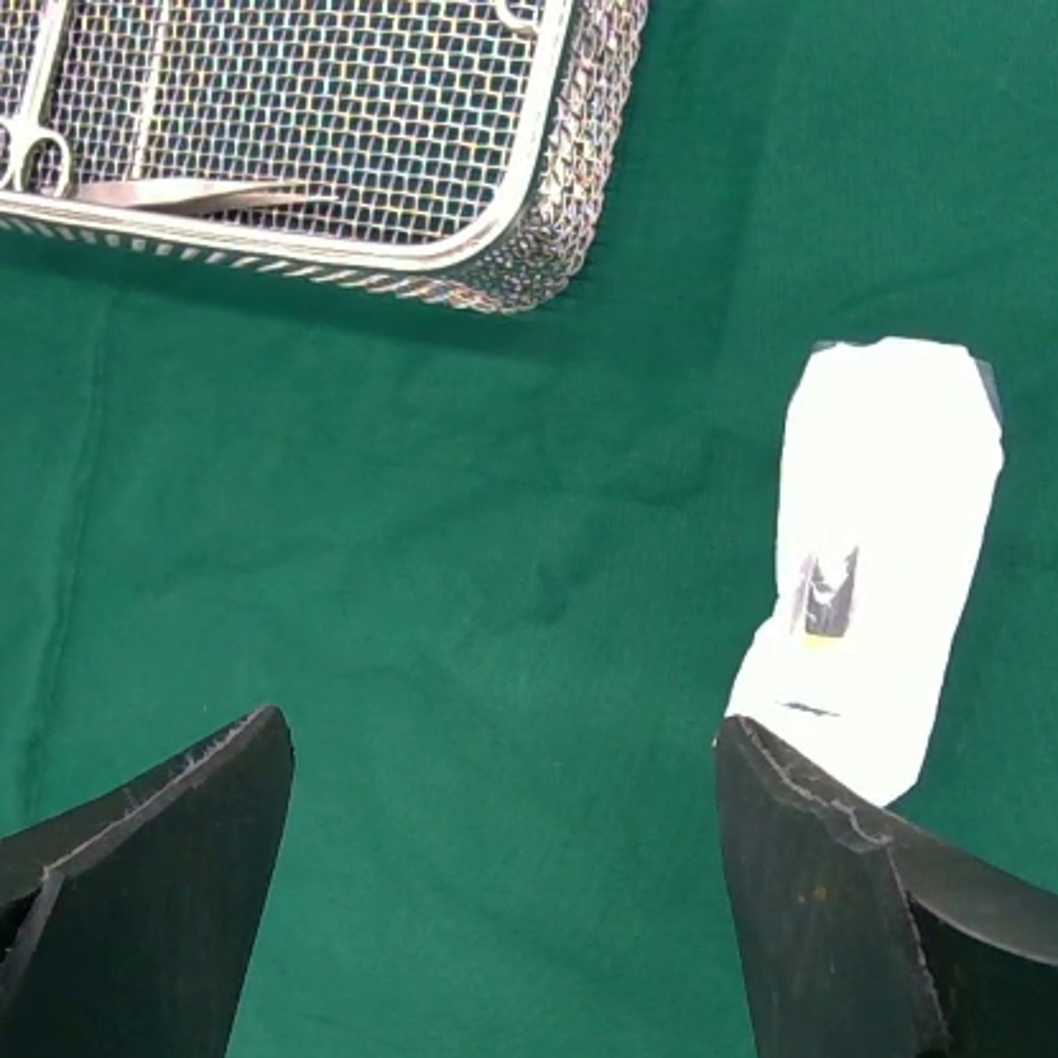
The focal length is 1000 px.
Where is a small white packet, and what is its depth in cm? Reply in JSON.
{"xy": [893, 457], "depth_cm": 24.6}
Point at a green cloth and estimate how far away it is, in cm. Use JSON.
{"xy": [77, 503], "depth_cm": 35.6}
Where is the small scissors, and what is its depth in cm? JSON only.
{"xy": [11, 141], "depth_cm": 35.4}
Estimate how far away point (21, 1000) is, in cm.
7.4
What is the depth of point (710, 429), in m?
0.27
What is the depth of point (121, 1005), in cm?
9.2
